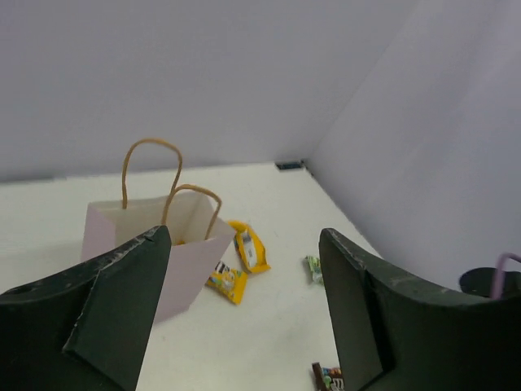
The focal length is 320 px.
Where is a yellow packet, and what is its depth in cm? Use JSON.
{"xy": [226, 280], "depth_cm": 57.0}
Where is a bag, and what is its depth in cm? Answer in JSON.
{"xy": [192, 235], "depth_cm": 45.0}
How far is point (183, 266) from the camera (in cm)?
39.3
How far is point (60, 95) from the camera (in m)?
0.49
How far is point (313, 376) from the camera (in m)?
0.54
